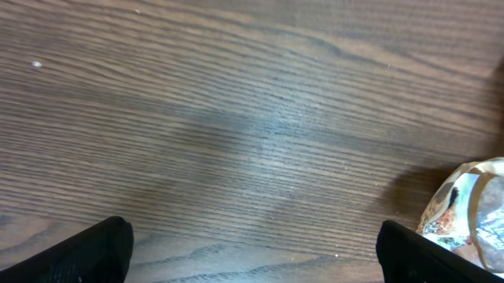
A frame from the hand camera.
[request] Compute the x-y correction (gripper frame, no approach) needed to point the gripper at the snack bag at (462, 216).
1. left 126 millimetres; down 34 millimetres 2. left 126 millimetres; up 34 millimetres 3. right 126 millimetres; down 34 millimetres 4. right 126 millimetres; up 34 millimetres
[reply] 3
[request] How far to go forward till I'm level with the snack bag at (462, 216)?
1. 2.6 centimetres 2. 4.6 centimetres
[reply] 2
